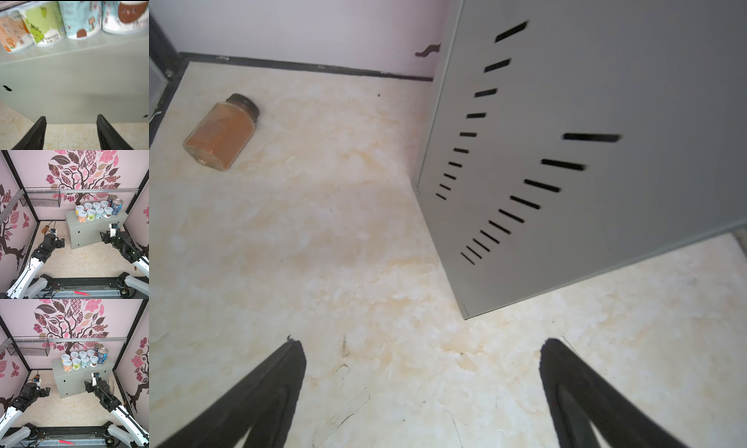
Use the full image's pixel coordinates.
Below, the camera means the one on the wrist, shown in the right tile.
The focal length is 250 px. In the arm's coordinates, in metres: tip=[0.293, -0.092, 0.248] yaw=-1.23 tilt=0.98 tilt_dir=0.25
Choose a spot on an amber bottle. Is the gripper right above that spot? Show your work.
Amber bottle: pixel (221, 132)
Where the gripper would land: (391, 362)
Gap right in the image ≈ -0.248 m
Gap up in the image ≈ 0.263 m
Image right, in the arm's axes = (cos(yaw), sin(yaw)) = (cos(-1.23), sin(-1.23)) = (0.334, -0.942)
Image up, in the arm's axes = (-sin(yaw), cos(yaw)) = (0.942, 0.334)
Move = gap right × image right + gap up × image up = -0.248 × (0.334, -0.942) + 0.263 × (0.942, 0.334) = (0.165, 0.321) m
Goal = tip + move = (0.293, -0.092) + (0.165, 0.321) = (0.458, 0.229) m
Length of the move = √(0.165² + 0.321²) = 0.361 m
Lined up (within 0.02 m)? 0.361 ≥ 0.02, so no
